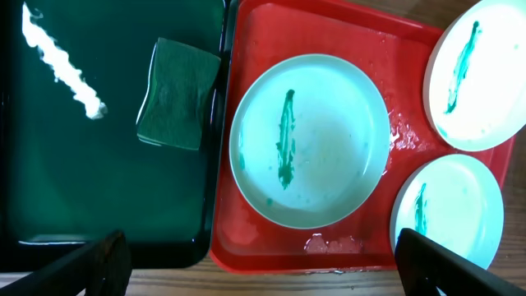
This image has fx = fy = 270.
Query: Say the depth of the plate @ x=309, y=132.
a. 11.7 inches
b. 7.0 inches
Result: a.
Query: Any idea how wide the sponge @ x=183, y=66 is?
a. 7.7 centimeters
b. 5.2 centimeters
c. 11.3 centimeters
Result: b.
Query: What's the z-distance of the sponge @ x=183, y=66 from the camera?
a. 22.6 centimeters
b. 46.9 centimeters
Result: a.
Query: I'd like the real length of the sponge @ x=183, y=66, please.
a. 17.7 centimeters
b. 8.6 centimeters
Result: b.
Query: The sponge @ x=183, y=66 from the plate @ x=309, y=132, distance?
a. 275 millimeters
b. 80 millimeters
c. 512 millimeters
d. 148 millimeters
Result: d.
